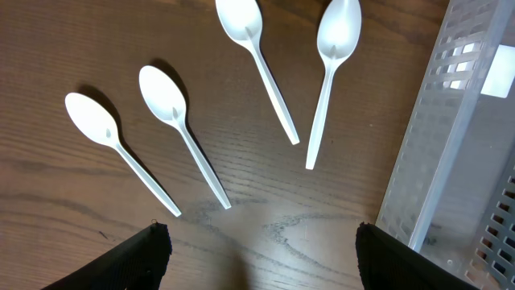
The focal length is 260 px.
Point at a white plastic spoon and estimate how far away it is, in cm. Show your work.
Pixel: (93, 120)
Opposite edges: (67, 94), (167, 195)
Apparent size = √((167 - 67)² + (195 - 94)²) = 142 px
Real size ≈ 14.4 cm
Distance from the camera = focal length × real size / apparent size = 260 × 14.4 / 142 = 26.4 cm
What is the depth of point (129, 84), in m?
0.270
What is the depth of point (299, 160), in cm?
27.4
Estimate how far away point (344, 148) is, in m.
0.269
